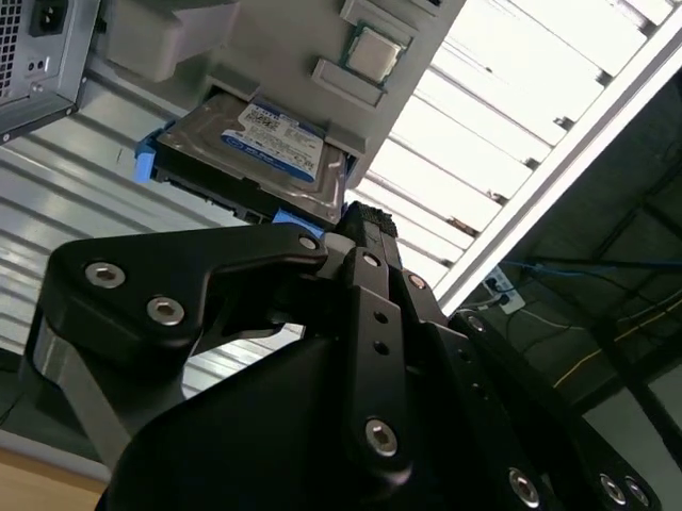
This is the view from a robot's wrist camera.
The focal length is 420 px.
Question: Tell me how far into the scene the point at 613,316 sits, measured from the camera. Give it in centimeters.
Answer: 145.0

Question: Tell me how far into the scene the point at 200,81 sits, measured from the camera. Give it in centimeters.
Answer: 33.1

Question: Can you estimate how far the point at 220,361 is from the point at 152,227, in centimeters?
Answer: 18.7

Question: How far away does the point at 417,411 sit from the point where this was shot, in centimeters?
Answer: 8.5

